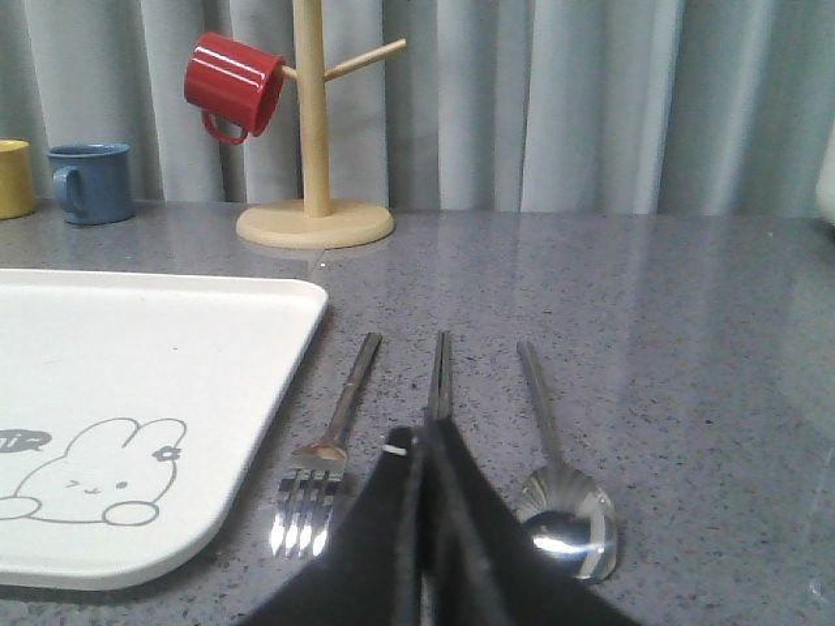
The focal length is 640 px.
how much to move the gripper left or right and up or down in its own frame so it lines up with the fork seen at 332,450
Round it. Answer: left by 4 centimetres, down by 9 centimetres
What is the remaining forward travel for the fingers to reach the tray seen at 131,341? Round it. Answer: 25 centimetres
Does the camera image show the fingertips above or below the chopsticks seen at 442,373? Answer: below
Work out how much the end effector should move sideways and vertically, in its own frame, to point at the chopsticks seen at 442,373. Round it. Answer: right by 1 centimetre, then down by 9 centimetres
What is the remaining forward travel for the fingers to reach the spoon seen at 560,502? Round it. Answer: 11 centimetres
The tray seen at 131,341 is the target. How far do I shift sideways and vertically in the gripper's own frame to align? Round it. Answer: left by 17 centimetres, down by 9 centimetres
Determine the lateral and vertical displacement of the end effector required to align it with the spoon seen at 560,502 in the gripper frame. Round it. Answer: right by 5 centimetres, down by 9 centimetres
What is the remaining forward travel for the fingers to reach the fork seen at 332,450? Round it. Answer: 14 centimetres
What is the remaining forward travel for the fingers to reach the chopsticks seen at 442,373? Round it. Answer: 22 centimetres
